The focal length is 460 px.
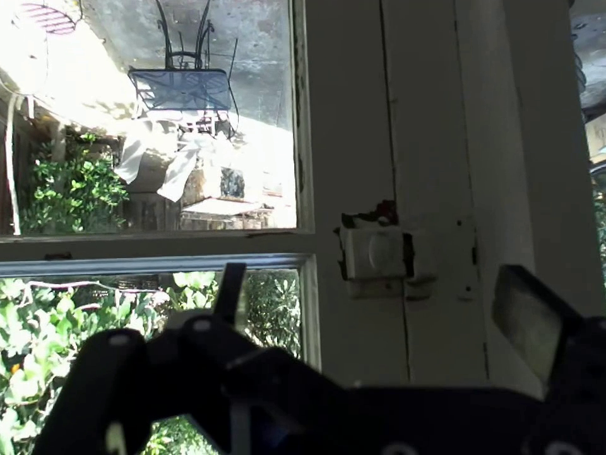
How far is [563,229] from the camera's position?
0.235 metres

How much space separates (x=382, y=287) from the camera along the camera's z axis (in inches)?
10.21

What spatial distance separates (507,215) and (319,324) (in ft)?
0.379

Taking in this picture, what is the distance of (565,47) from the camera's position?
0.818 feet

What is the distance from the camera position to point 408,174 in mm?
275

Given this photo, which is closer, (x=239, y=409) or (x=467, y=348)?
(x=239, y=409)

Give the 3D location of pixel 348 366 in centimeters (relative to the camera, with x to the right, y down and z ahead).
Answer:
(2.4, 7.5, 25.2)

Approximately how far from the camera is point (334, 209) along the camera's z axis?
10.42 inches

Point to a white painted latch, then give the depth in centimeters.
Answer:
(376,254), 24.8 centimeters

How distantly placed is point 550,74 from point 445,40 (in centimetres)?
7.0

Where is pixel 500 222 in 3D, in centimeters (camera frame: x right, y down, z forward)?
(10.7, -0.3, 25.7)

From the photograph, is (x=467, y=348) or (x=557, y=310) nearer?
(x=557, y=310)

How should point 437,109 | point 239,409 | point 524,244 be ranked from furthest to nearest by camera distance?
point 437,109, point 524,244, point 239,409

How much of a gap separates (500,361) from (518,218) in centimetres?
8.0

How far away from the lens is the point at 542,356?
0.134 m

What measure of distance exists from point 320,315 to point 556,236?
12.5cm

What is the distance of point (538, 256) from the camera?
232 mm

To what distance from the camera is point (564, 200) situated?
237 millimetres
